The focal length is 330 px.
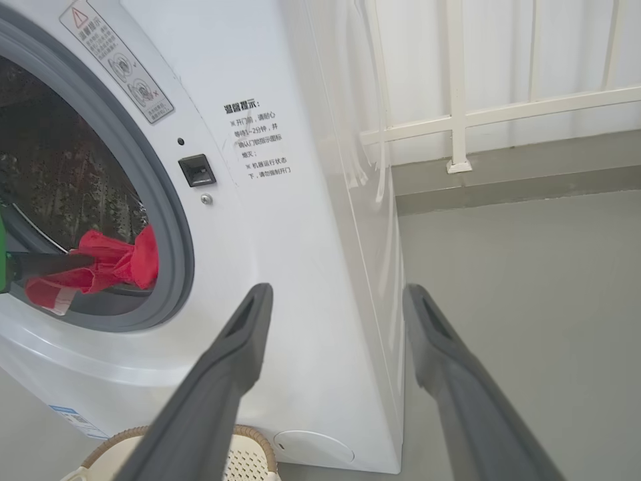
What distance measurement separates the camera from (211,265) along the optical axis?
0.28m

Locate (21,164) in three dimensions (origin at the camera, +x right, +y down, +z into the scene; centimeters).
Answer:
(-40.6, -10.4, 43.4)

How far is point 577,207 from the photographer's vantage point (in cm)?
80.1

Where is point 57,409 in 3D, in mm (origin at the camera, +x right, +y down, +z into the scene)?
(-426, 274, 517)

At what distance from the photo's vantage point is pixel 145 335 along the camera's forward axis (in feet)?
1.19

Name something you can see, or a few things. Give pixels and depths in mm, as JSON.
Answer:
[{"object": "white railing", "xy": [502, 114], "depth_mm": 838}, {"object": "clothes", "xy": [113, 266], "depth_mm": 357}]

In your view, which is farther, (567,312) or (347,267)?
(567,312)

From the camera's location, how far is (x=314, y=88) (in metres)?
0.18

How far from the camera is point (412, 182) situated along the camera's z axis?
944 millimetres

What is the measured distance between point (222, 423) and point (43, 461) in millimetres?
780

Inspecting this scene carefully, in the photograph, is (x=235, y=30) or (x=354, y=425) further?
(x=354, y=425)

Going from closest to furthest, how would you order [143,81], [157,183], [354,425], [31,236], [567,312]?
[143,81], [157,183], [354,425], [31,236], [567,312]

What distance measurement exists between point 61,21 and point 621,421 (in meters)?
0.68

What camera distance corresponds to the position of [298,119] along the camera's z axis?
6.85 inches

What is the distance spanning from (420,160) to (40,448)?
111.4cm

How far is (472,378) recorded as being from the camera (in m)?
0.07

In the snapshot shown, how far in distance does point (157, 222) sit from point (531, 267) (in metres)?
0.71

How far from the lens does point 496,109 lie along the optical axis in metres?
0.84
